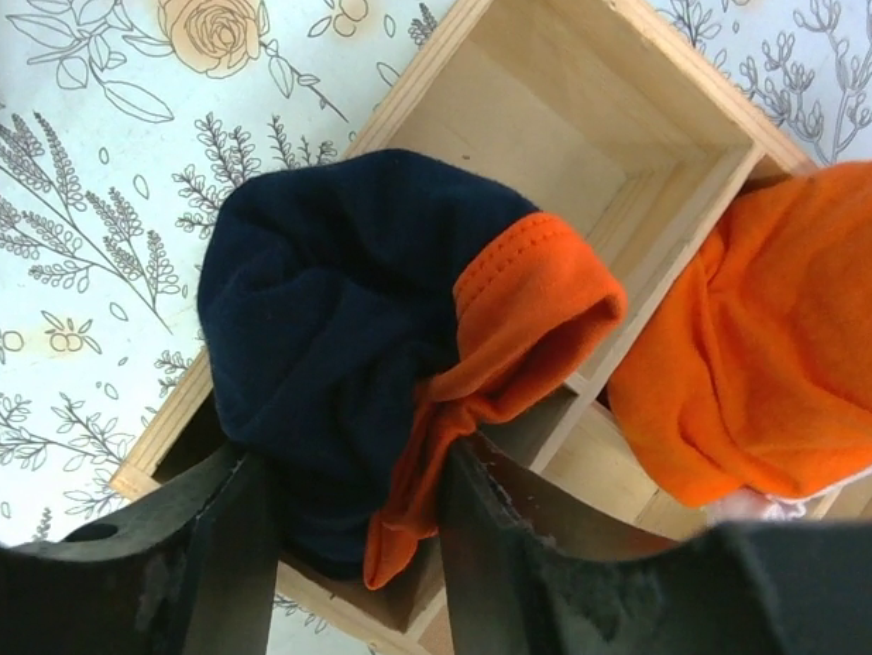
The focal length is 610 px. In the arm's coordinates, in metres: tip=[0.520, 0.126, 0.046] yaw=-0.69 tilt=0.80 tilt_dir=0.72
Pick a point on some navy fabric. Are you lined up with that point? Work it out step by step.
Navy fabric: at (346, 243)
Spot straight below the gripper: (359, 416)
Gap right in the image ~ -0.008 m
Gap up in the image ~ 0.038 m
Image right, in the arm's axes = (cos(yaw), sin(yaw)) = (cos(-0.69), sin(-0.69)) = (0.771, -0.637)
Image up, in the arm's axes = (-sin(yaw), cos(yaw)) = (0.637, 0.771)
Move = gap right * image right + gap up * image up = -0.008 * (0.771, -0.637) + 0.038 * (0.637, 0.771) = (0.018, 0.034) m
Goal = tip + move = (0.520, 0.126) + (0.018, 0.034) = (0.538, 0.160) m
Length of the move = sqrt(0.018**2 + 0.034**2) = 0.038 m
Lined up (within 0.02 m)? 0.038 >= 0.02, so no
